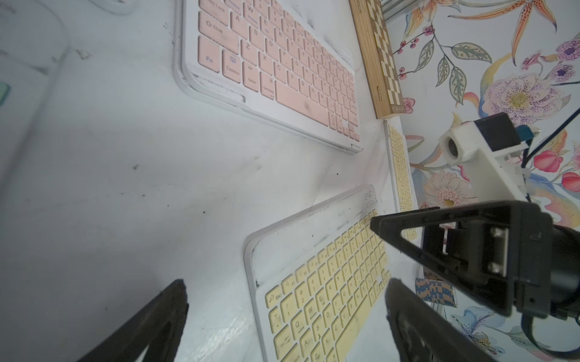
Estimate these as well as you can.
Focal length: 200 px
Query: What is the depth value of pixel column 273, row 208 in centimetres? Answer in JSON.
Result: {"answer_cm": 16}
Query: How much more remote from the camera is pixel column 286, row 72 than pixel column 459, row 278 in centimetres? Answer in JSON.
Result: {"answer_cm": 5}
Query: Need depth of pixel column 327, row 150 from the camera. I need it in centimetres. Answer in JSON.
Result: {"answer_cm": 24}
Query: how far between pixel column 286, row 72 and pixel column 273, row 208
I need it in centimetres. Answer in JSON.
Result: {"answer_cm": 12}
Query: Give me the direct distance from pixel column 327, row 150 to pixel column 214, row 17. I need it in centimetres. Answer in JSON.
Result: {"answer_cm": 16}
Query: Can you tell how far pixel column 163, row 215 is from the camera in centimetres? Answer in JSON.
Result: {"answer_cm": 11}
Query: Tell me the distance from the camera to pixel column 214, row 17. I need it in centimetres. Answer in JSON.
Result: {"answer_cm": 14}
Query: Guess how far pixel column 236, row 138 is from the lens. I need it in centimetres. Answer in JSON.
Result: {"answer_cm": 15}
